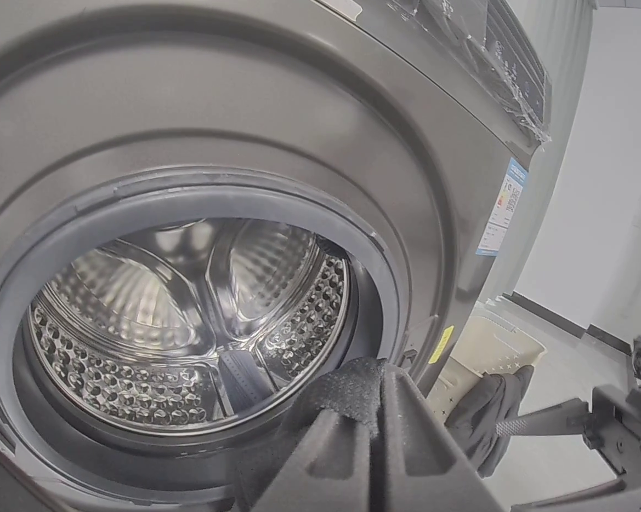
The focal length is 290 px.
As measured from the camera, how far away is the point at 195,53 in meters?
0.103

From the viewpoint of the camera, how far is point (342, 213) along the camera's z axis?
0.175m

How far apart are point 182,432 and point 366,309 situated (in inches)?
10.29

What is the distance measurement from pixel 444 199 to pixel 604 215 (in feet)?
7.753

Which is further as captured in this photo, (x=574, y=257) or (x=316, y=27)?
(x=574, y=257)

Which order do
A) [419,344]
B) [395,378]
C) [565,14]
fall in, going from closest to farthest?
[395,378]
[419,344]
[565,14]

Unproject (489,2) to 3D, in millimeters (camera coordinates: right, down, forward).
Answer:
(127, -198, 142)

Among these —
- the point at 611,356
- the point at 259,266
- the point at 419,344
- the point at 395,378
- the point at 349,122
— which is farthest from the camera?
the point at 611,356

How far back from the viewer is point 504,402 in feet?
1.548

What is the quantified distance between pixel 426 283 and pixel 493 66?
7.88 inches

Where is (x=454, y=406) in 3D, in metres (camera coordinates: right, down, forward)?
(0.269, 0.328, 0.528)

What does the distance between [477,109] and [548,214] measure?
2.355m

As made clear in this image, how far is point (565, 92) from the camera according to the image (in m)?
1.313

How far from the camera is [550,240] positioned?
71.42 inches

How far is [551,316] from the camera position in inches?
71.83

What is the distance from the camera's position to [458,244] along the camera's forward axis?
25.0cm

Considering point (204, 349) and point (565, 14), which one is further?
point (565, 14)

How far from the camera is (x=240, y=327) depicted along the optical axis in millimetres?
559

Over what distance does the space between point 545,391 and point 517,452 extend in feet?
1.691

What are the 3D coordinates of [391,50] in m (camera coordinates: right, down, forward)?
(0.036, -0.114, 0.129)

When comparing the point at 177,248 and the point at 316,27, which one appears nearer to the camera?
the point at 316,27

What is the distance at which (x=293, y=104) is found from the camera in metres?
0.134

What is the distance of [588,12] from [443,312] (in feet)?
10.027
